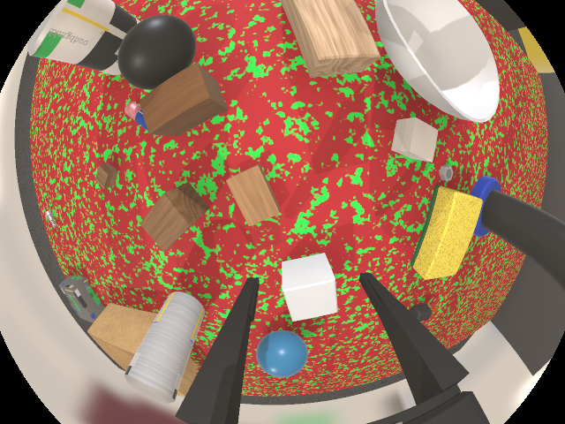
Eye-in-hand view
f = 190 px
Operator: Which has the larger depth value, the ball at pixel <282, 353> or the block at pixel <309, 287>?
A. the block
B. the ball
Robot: B.
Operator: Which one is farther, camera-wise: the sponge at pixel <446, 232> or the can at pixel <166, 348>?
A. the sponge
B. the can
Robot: A.
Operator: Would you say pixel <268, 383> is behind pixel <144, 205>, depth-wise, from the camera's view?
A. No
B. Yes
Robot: B.
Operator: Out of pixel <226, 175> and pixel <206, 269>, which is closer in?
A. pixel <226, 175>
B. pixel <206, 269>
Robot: A.
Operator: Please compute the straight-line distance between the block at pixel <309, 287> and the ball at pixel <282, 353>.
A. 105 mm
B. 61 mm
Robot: A.
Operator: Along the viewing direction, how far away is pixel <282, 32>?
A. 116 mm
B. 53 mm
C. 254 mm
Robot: A.
